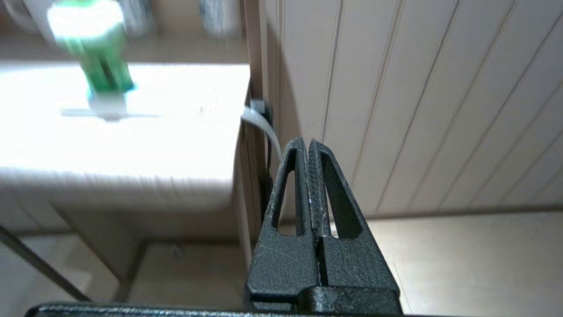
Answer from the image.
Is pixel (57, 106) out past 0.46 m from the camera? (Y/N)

N

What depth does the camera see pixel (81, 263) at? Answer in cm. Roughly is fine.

~101 cm

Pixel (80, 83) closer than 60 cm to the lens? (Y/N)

Y

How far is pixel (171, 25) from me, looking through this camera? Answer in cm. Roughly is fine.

~53 cm

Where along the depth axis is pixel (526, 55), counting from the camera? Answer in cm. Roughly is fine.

~60 cm

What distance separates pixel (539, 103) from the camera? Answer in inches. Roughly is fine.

~27 in

